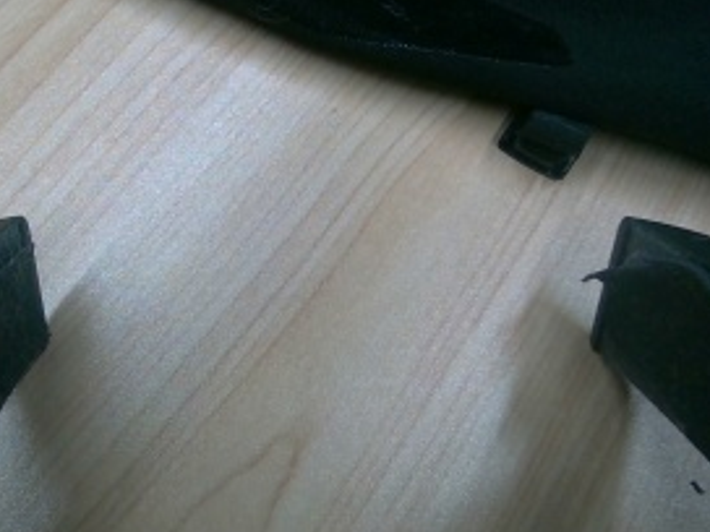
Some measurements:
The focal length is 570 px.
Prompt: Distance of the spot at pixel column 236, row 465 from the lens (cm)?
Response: about 8.8 cm

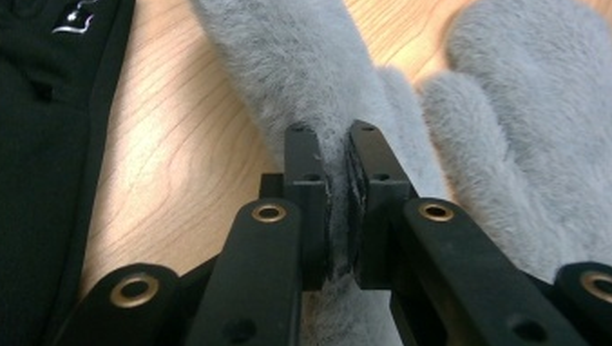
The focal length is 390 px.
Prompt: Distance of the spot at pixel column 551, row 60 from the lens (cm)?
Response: about 18.8 cm

